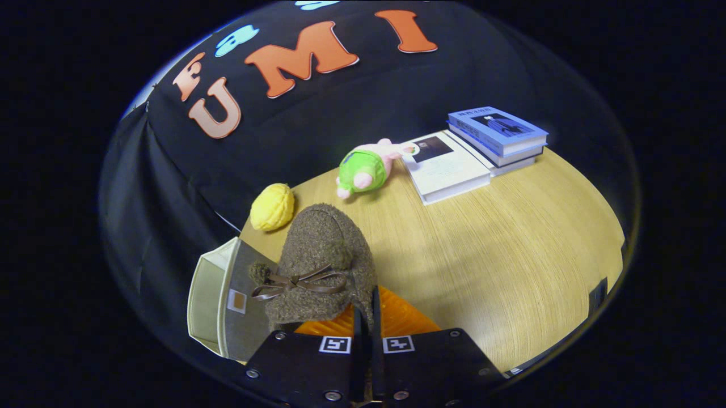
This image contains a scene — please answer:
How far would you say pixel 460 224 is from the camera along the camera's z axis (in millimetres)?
314

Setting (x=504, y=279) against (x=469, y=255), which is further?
(x=469, y=255)

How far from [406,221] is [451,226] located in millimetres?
93

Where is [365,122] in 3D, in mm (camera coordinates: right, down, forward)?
(-12, -384, 628)

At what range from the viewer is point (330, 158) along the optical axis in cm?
73.7

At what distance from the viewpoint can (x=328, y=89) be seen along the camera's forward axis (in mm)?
512

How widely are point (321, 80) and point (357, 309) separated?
2.371ft

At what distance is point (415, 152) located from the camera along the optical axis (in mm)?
375

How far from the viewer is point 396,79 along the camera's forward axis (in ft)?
1.605

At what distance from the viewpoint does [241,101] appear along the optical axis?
0.472 meters

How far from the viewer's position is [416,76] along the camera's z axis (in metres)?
0.478

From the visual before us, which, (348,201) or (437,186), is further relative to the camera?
(348,201)

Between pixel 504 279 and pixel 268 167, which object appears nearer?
pixel 504 279

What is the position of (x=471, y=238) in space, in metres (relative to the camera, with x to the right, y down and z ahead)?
(0.177, 0.054, 0.284)

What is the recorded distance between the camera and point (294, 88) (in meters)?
0.484

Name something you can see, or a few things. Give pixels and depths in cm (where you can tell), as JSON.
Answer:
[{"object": "wooden table", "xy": [510, 255], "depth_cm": 22.9}, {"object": "storage box", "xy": [218, 300]}, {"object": "brown fuzzy shoe", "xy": [323, 255]}, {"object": "yellow ribbed toy", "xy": [273, 207], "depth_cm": 49.2}, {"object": "white book", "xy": [448, 167], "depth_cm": 38.9}]

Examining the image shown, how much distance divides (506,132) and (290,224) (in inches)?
25.85

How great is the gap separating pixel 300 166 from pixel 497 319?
0.860 metres
